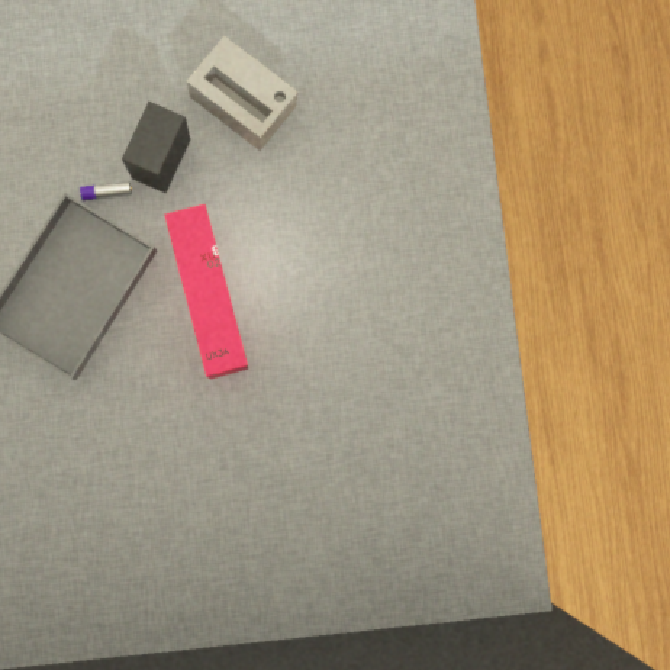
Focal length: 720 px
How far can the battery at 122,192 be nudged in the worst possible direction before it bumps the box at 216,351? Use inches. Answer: 2.1 inches.
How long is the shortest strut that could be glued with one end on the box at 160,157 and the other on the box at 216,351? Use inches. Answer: 1.5 inches.
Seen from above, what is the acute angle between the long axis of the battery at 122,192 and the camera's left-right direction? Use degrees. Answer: 7°.
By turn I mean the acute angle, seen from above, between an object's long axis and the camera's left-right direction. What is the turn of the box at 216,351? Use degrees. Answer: 75°.
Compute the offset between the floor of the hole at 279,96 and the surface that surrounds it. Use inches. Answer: 0.5 inches.
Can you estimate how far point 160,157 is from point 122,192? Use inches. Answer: 2.7 inches.
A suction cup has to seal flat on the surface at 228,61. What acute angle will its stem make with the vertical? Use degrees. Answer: 0°.
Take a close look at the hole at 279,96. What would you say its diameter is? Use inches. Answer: 0.5 inches.
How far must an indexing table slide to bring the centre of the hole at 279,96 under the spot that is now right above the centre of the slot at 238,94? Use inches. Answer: 1.6 inches.
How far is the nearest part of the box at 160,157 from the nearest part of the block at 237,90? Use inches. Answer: 1.4 inches.
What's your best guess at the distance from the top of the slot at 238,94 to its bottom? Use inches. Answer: 1.0 inches.
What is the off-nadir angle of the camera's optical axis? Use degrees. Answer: 9°.
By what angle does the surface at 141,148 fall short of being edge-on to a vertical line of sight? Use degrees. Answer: 90°.
